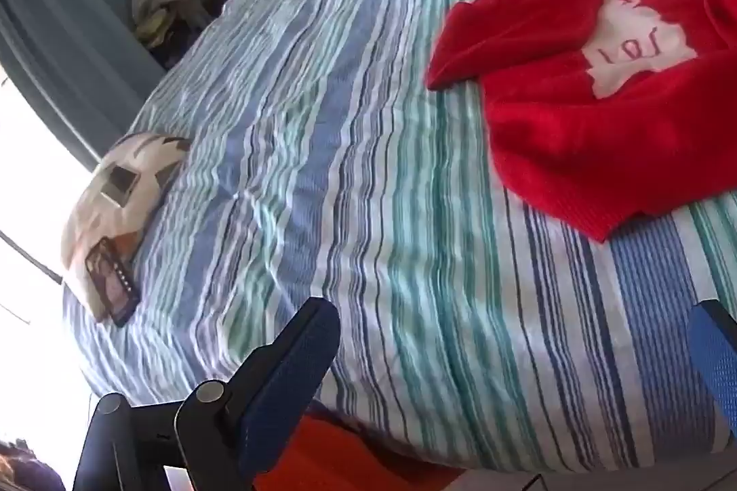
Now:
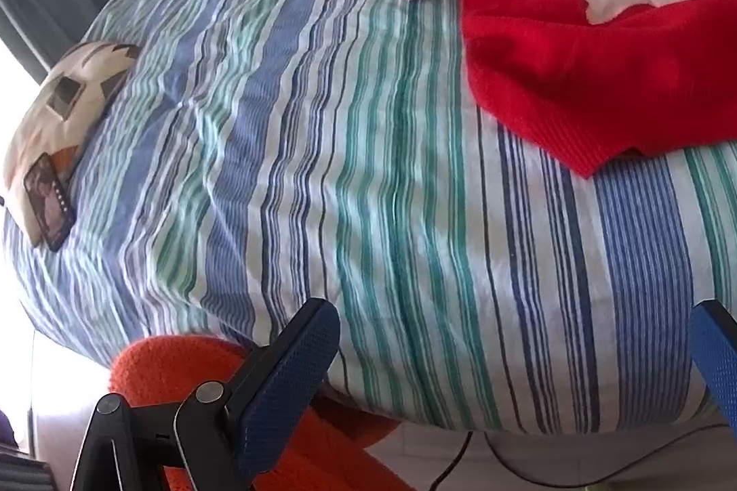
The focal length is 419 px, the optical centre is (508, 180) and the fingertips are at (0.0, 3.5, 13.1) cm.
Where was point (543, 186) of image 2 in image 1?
[566, 254]
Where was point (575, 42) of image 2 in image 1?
[583, 120]
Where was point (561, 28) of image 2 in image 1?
[571, 109]
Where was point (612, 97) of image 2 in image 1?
[619, 167]
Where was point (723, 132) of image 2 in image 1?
[724, 182]
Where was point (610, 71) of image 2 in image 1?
[616, 141]
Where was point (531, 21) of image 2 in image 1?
[544, 104]
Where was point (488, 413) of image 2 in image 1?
[534, 454]
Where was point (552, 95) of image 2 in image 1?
[567, 172]
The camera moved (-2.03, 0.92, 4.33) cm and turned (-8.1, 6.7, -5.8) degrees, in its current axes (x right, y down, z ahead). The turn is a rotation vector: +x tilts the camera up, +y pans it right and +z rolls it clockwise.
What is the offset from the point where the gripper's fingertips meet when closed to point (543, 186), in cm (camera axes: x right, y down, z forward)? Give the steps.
Match in image 1: (566, 254)
Lens distortion: small
With the camera's turn undone = (566, 254) rotated by (8.1, -6.7, 5.8) degrees = (512, 197)
Shift in x = 512 - 543 = -31 px
Pixels from centre = 512 - 508 = 4 px
Depth = (focal length * move right - pixels from centre * move ahead) / shift = (419 * (-2.03) - 4 * 4.33) / (-31) = (-850.57 - 17.32) / (-31) = -867.89 / (-31) = 28.0 cm
Right of the camera = (x - centre x) * depth / focal length = (543 - 508) * 28.0 / 419 = 2.3 cm
Down from the camera = (y - centre y) * depth / focal length = (186 - 180) * 28.0 / 419 = 0.4 cm
From the fingertips = (right, down, depth) - fingertips = (2.3, 0.4, 28.0) - (0.0, 3.5, 13.1) = (2.3, -3.1, 14.9) cm
Is that point where the fingertips would close? no
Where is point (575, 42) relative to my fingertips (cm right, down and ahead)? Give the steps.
Match in image 1: (583, 120)
Lens distortion: small
With the camera's turn undone = (583, 120) rotated by (8.1, -6.7, 5.8) degrees = (543, 65)
Shift in x = 543 - 575 = -32 px
Pixels from centre = 543 - 508 = 35 px
Depth = (focal length * move right - pixels from centre * move ahead) / shift = (419 * (-2.03) - 35 * 4.33) / (-32) = (-850.57 - 151.55) / (-32) = -1002.12 / (-32) = 31.3 cm
Right of the camera ≈ 5.2 cm
Down from the camera ≈ -10.8 cm
From the fingertips = (right, down, depth) - fingertips = (5.2, -10.8, 31.3) - (0.0, 3.5, 13.1) = (5.2, -14.3, 18.2) cm
Is that point where the fingertips would close? no
